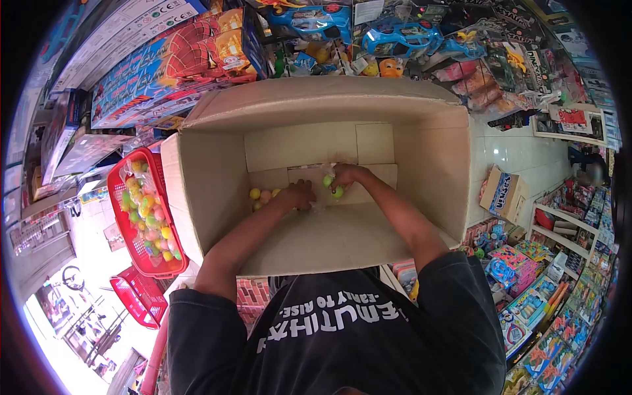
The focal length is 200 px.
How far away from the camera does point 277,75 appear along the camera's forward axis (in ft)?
1.820

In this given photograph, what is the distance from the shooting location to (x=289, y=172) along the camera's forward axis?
66.2 cm

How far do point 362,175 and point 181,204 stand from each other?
399 millimetres

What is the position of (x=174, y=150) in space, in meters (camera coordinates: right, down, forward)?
(-0.244, -0.082, 0.278)

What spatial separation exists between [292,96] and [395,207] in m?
0.272

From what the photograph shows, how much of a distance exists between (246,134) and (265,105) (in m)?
0.389

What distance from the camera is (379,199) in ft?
1.364

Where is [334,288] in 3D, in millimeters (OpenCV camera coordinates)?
(27, 143, 298)

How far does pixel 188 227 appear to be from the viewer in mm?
317

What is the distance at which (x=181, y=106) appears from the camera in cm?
37.7

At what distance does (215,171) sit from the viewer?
469mm

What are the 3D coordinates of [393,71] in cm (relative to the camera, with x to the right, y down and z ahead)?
(29.6, -49.1, 63.6)

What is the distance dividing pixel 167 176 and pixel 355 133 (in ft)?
1.824

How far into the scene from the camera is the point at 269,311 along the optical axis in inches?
10.84

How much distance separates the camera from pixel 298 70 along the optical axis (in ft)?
1.732

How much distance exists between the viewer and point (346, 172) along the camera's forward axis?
0.529m

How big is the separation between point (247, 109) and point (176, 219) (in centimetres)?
28.1
